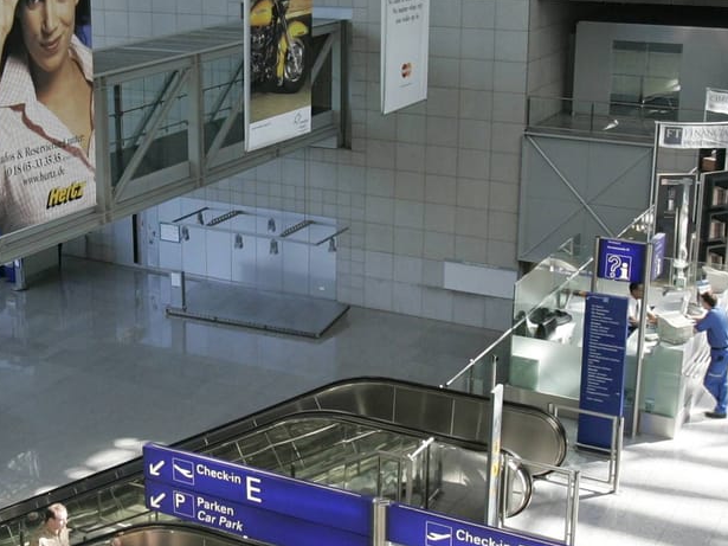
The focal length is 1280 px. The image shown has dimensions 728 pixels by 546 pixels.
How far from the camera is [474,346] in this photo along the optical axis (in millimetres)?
22445

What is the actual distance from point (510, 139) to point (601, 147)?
162 cm

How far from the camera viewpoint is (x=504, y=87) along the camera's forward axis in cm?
2173

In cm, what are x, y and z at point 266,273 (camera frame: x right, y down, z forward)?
(-192, -1, 2476)

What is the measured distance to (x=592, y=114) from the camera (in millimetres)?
21705

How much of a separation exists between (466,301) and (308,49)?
814 centimetres

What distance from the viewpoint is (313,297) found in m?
24.1

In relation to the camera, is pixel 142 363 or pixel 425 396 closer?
pixel 425 396

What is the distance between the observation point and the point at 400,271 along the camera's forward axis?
23604 mm

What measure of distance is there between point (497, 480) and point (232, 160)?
9429 millimetres

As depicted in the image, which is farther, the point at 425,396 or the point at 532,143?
the point at 532,143

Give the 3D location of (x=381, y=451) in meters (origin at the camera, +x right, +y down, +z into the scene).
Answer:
(0.13, 1.63, 11.98)

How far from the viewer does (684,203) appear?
16.7 m

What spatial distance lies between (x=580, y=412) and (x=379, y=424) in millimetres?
1948

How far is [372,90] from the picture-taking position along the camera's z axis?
22.8m

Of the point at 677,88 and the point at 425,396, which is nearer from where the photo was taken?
the point at 425,396

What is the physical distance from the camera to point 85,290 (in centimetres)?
2453

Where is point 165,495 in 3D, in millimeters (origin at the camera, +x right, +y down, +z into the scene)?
(-1210, 1338, 7686)

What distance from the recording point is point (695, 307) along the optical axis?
14.5 m

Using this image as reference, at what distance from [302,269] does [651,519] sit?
13566 mm

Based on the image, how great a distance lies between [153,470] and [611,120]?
15.2m
